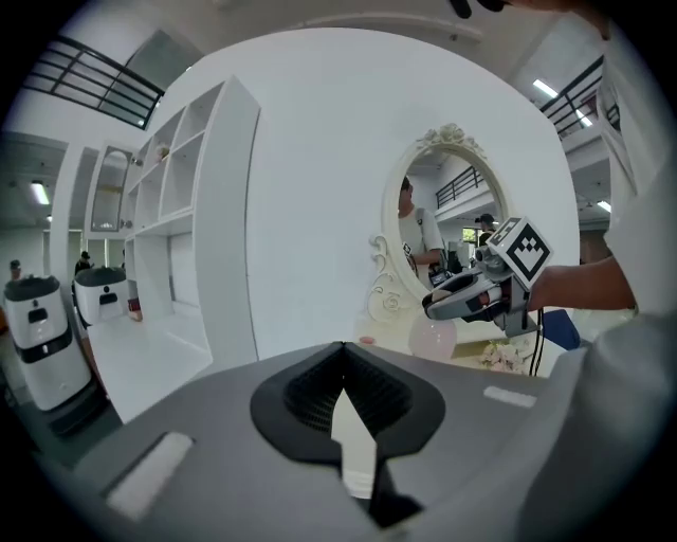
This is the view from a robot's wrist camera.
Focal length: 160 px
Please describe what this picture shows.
A fisheye view past a gripper's dark jaws shows a bright indoor space with white shelving on the left and, on the right, a person's arm with a gripper device in front of an ornate mirror.
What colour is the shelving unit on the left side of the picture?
The shelving unit is white.
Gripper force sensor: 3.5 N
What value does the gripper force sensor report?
The gripper force sensor reports 3.5 N.
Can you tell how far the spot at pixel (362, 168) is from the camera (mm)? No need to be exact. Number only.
516
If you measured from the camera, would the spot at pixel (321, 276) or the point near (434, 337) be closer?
point near (434, 337)
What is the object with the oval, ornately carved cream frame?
A mirror.
